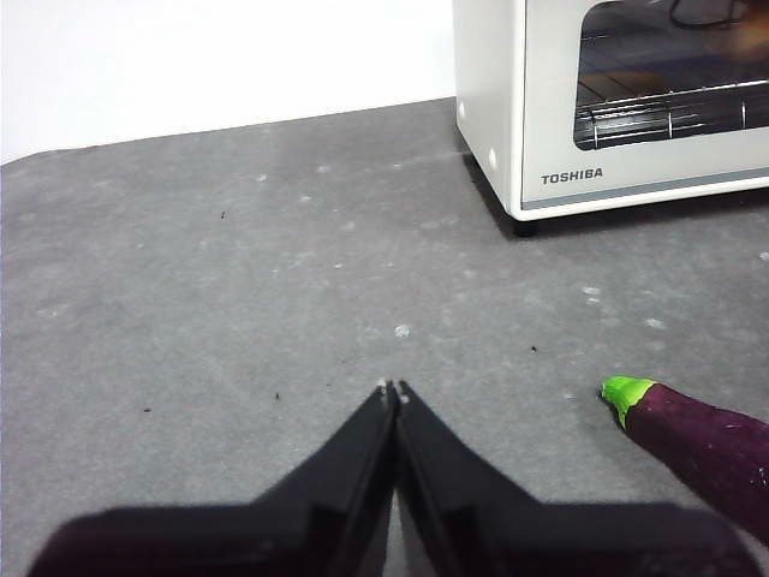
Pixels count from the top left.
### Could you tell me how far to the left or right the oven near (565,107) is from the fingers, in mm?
Right 106 mm.

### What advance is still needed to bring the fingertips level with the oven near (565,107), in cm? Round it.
About 26 cm.

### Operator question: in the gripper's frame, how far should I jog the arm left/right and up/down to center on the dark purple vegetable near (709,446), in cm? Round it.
Right 12 cm, down 6 cm.

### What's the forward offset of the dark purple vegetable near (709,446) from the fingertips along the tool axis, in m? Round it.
About 0.08 m.

